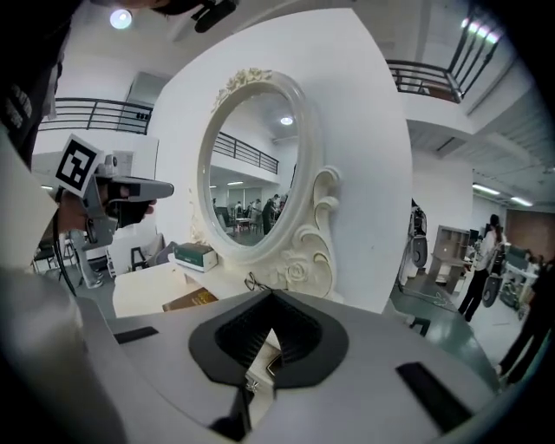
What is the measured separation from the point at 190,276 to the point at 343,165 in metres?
0.618

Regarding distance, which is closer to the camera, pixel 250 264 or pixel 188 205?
pixel 250 264

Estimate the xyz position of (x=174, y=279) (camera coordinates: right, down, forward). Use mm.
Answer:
(-479, 267, 496)

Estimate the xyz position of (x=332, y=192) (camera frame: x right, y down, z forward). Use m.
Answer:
(0.128, -0.069, 0.278)

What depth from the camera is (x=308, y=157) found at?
0.882 feet

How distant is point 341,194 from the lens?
274mm

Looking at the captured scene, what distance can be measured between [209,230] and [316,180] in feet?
1.509

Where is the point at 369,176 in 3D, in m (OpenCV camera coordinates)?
(0.208, -0.104, 0.245)

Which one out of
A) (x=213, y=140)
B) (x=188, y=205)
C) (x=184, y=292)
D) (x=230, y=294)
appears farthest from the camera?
(x=188, y=205)

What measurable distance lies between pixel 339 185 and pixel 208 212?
0.509 metres

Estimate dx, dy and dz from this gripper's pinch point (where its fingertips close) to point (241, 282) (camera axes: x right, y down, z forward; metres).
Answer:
(-0.113, 0.151, 0.314)

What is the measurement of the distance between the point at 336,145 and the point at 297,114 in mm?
120

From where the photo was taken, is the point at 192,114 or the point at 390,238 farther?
the point at 192,114

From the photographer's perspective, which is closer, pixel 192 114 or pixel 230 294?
pixel 230 294

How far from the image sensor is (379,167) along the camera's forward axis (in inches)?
9.16

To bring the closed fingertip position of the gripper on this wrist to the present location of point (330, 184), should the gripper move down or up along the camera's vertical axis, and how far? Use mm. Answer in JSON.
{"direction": "up", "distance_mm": 135}

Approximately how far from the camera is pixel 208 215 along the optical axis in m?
0.527

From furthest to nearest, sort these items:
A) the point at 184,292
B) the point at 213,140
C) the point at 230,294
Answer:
the point at 213,140 > the point at 184,292 > the point at 230,294

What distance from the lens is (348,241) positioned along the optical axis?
0.282m

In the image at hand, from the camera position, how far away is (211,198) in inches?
21.41

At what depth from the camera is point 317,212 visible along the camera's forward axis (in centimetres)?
27.8

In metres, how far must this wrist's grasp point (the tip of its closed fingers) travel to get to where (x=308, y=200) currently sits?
0.218

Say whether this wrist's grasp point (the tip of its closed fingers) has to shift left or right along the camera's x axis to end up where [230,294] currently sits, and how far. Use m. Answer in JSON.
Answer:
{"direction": "left", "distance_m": 0.132}

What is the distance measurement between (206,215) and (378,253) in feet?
2.000

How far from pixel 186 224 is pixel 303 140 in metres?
0.752

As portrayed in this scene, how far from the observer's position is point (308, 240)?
0.969 feet

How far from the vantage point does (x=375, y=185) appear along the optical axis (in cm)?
24.2
